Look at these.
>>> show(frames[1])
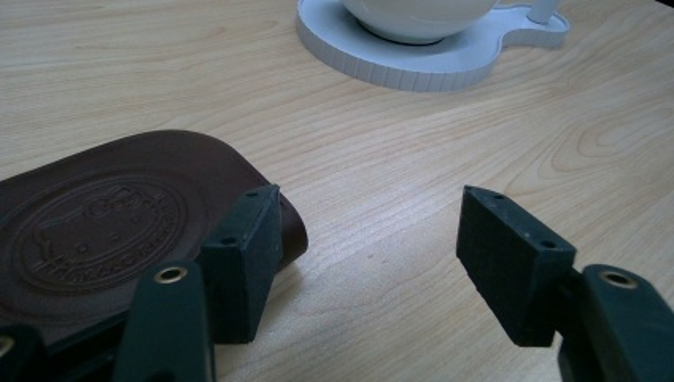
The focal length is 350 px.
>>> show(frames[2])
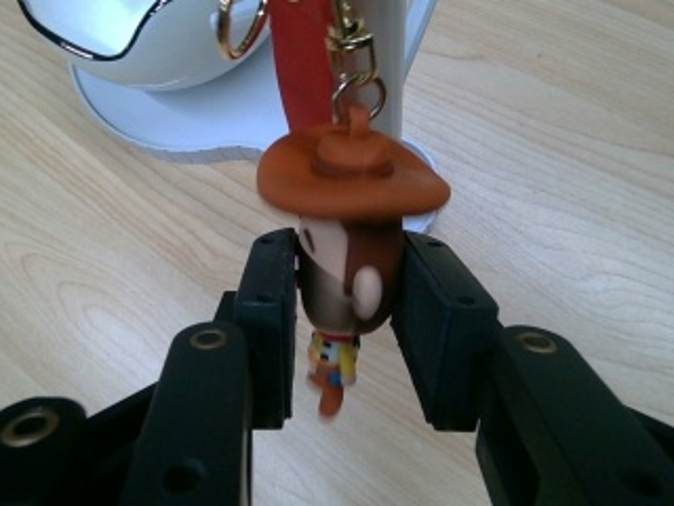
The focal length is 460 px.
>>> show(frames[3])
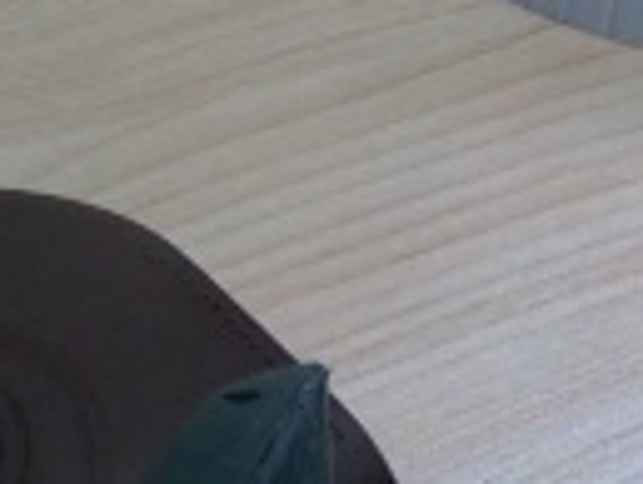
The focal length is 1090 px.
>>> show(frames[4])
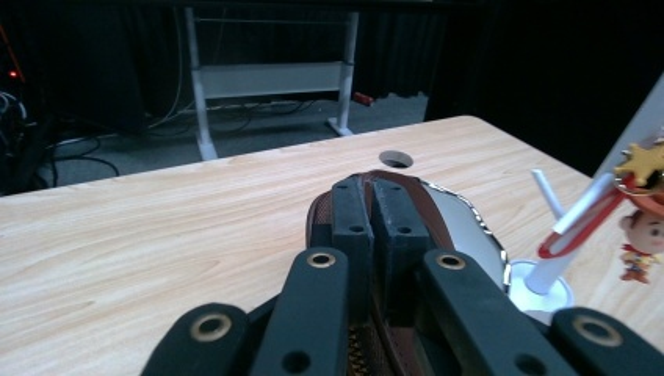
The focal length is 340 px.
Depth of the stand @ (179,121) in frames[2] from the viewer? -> About 23.9 cm from the camera.
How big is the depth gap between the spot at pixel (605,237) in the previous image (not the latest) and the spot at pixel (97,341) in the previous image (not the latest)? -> 6.0 cm farther.
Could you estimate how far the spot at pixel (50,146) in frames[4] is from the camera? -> Looks like 159.0 cm.
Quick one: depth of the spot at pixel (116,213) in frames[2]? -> It's about 24.6 cm away.
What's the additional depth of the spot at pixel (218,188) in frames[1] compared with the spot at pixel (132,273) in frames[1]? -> It's 2.7 cm farther away.
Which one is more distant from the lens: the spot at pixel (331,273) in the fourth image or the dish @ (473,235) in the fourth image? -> The farther one is the dish @ (473,235) in the fourth image.
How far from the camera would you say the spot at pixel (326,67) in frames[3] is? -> Approximately 23.1 cm.
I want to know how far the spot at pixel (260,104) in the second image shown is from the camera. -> The depth is 23.5 cm.
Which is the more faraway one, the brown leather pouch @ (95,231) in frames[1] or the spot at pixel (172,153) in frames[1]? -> That would be the spot at pixel (172,153) in frames[1].
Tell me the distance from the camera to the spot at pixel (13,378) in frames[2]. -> It's about 23.3 cm away.
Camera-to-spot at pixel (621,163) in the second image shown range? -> Looks like 22.5 cm.
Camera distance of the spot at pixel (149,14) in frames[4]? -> 150.5 cm from the camera.
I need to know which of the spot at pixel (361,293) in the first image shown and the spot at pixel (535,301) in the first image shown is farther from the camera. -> The more distant is the spot at pixel (361,293) in the first image shown.
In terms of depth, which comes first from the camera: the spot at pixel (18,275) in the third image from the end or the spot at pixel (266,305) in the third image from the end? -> The spot at pixel (266,305) in the third image from the end is in front.
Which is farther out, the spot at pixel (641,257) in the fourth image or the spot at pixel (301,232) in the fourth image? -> The spot at pixel (301,232) in the fourth image.
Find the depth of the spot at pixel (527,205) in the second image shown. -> The camera is 22.5 cm from the spot at pixel (527,205) in the second image shown.
